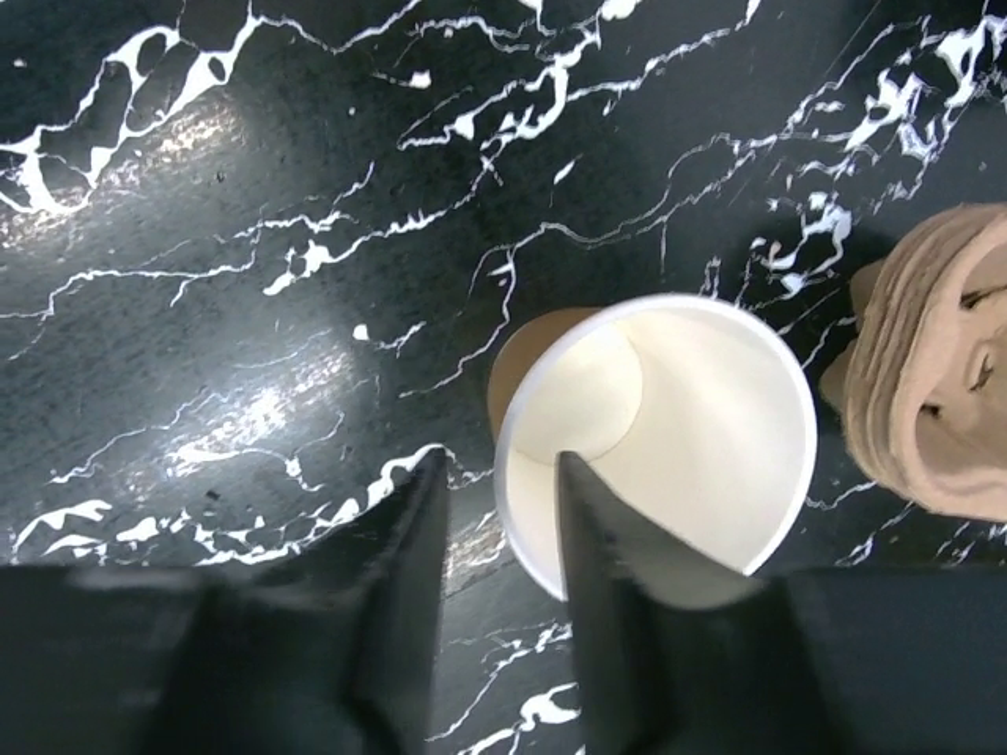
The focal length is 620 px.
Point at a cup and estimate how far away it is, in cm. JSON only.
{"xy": [677, 392], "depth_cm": 21.5}
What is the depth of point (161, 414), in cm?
22.0
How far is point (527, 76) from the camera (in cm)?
21.8
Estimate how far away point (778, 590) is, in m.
0.038
